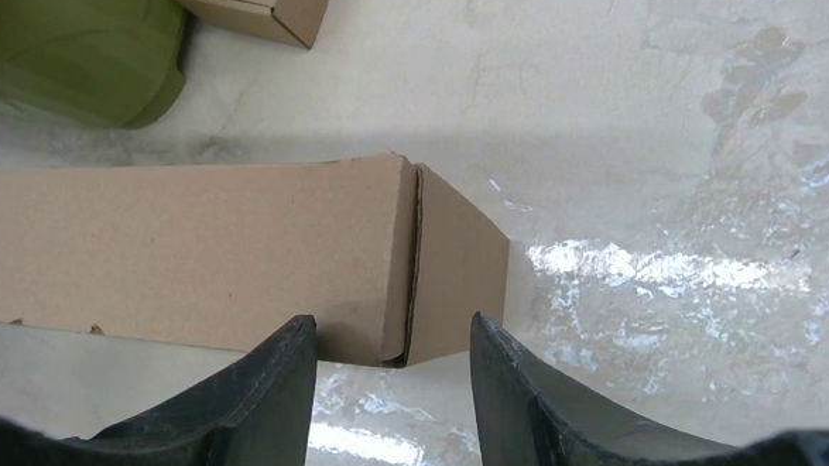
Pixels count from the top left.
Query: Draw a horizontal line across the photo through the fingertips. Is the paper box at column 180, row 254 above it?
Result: Yes.
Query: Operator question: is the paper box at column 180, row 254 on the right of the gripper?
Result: No.
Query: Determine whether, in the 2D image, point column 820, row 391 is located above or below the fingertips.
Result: Below.
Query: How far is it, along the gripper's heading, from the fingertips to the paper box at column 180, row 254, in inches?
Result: About 1.2 in.
